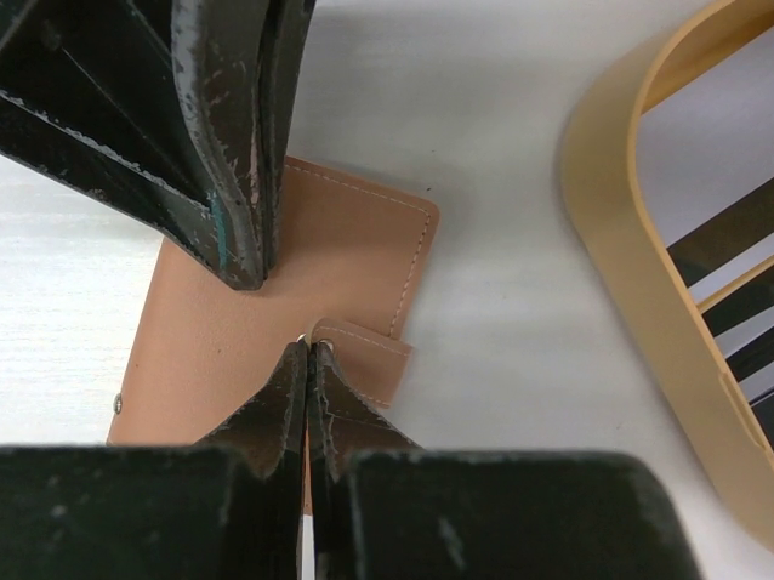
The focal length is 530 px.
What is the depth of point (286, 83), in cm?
10.1
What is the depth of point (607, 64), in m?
0.164
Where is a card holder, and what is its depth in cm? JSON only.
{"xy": [335, 296], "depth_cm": 16.3}
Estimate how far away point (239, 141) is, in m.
0.092
